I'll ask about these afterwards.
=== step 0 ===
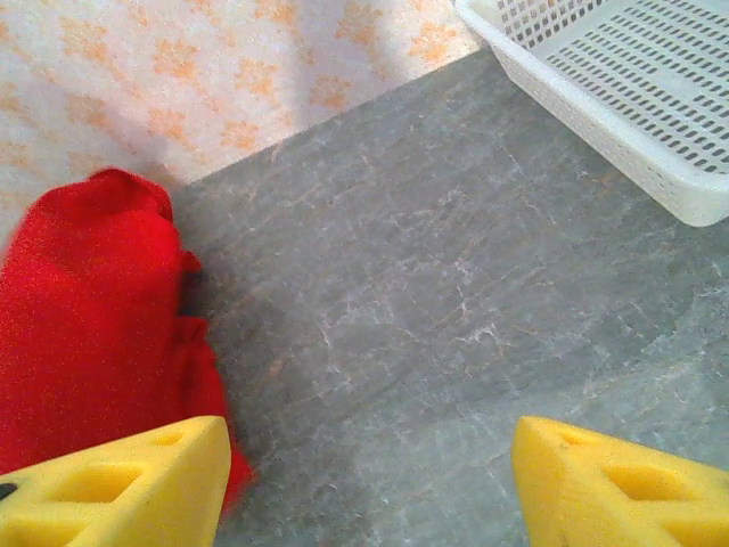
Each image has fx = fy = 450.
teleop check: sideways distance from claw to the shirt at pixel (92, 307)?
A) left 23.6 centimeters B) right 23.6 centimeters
A) left 23.6 centimeters
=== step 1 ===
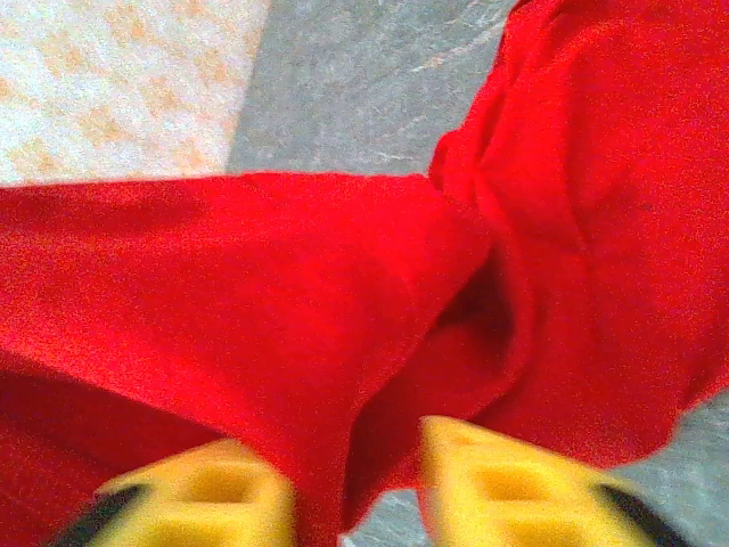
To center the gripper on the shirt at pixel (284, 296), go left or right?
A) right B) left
B) left
